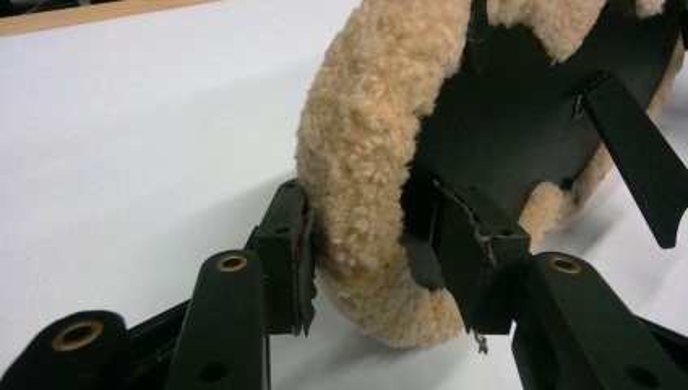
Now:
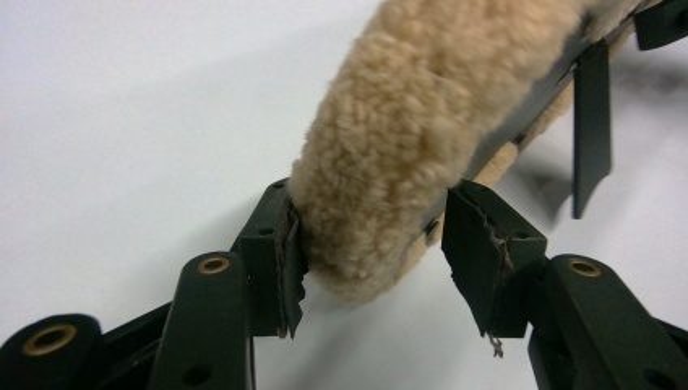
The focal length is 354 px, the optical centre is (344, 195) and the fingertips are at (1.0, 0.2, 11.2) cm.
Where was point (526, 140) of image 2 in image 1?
[582, 190]
